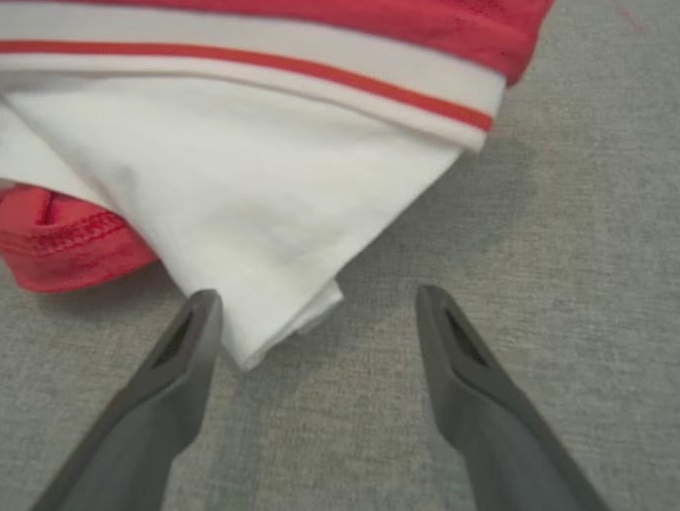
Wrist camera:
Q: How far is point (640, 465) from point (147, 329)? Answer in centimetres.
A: 12.2 cm
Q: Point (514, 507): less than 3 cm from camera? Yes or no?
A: No
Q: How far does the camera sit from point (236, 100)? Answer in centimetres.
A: 12.0 cm
